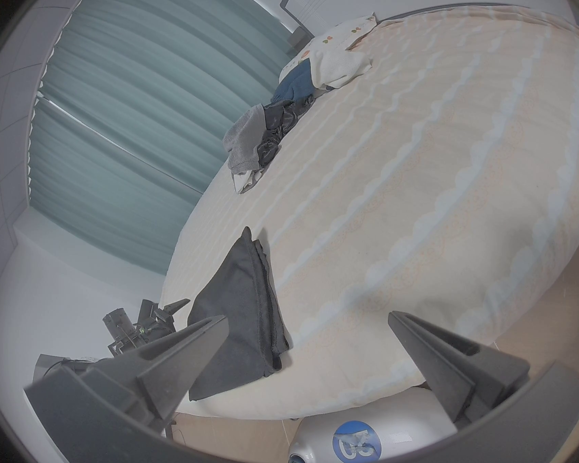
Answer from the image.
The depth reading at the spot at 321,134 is 12.5 inches.
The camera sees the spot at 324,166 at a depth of 10.4 inches.
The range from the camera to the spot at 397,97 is 7.7 inches.
